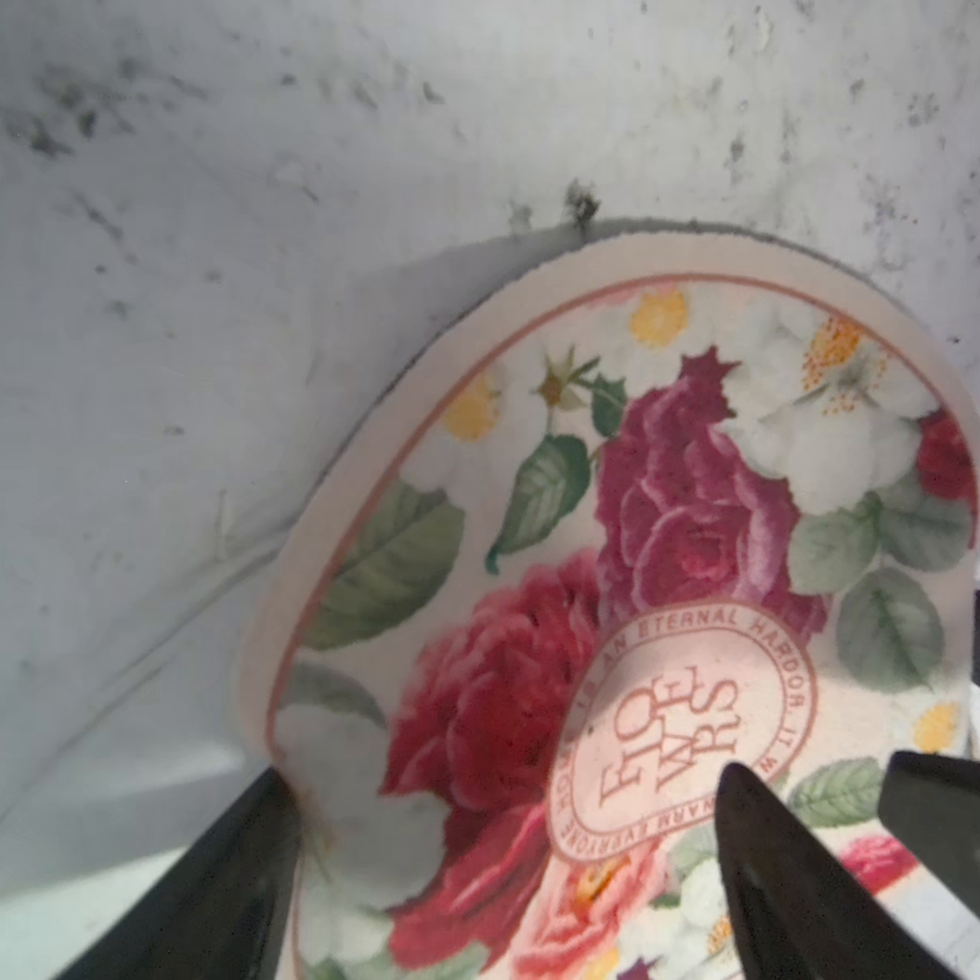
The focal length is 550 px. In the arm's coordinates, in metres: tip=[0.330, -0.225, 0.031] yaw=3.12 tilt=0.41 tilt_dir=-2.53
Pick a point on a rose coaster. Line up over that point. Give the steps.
Rose coaster: pixel (628, 559)
Spot straight below the gripper: (501, 754)
Error right in the image: about 0.026 m
Error up in the image: about 0.033 m
Image right, in the arm's axes = (cos(yaw), sin(yaw)) = (cos(3.12), sin(3.12)) = (-1.000, 0.022)
Image up, in the arm's axes = (-sin(yaw), cos(yaw)) = (-0.022, -1.000)
Move = error right * image right + error up * image up = 0.026 * (-1.000, 0.022) + 0.033 * (-0.022, -1.000) = (-0.027, -0.032) m
New position = tip + move = (0.330, -0.225) + (-0.027, -0.032) = (0.303, -0.257) m
Length of the move = sqrt((-0.027)^2 + (-0.032)^2) = 0.042 m
Already lined up (within 0.02 m)? 0.042 >= 0.02, so no
